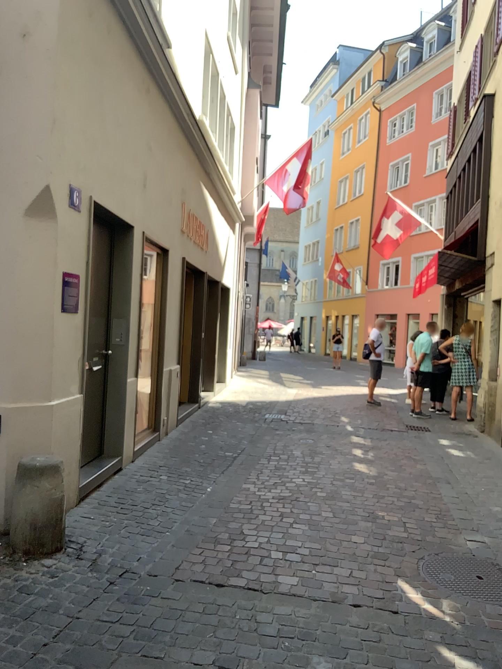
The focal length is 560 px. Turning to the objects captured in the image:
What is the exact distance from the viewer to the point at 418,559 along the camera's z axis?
364 cm

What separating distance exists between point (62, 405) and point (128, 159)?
2317 millimetres

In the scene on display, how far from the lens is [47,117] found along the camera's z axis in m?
3.60

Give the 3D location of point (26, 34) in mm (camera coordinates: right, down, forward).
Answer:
(-1437, -1899, 3566)

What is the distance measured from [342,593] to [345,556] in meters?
0.51

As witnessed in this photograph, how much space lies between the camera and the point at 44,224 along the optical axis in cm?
370

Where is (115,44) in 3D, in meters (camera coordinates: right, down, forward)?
(-1.13, -2.37, 4.61)

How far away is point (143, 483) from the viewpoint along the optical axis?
4906 millimetres

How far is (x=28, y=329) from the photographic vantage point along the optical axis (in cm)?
366

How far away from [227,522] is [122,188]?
116 inches

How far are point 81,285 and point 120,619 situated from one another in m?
2.33

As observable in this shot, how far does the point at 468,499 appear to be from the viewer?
16.4ft

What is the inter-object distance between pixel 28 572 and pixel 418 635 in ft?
6.83

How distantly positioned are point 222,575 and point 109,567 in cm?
65

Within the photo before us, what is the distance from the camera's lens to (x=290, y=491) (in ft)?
16.2

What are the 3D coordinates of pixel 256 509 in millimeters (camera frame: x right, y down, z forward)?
(33, 1390, 4402)

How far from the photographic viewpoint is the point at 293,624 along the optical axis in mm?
2734

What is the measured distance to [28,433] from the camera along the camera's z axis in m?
3.66
